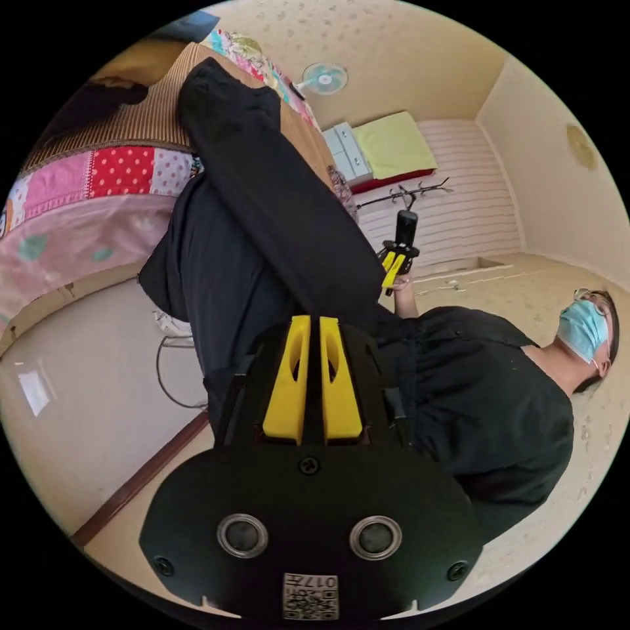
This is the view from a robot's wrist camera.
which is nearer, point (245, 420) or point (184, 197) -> point (245, 420)
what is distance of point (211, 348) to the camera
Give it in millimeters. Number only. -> 253
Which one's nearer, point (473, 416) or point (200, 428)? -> point (473, 416)
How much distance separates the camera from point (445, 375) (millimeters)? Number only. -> 231
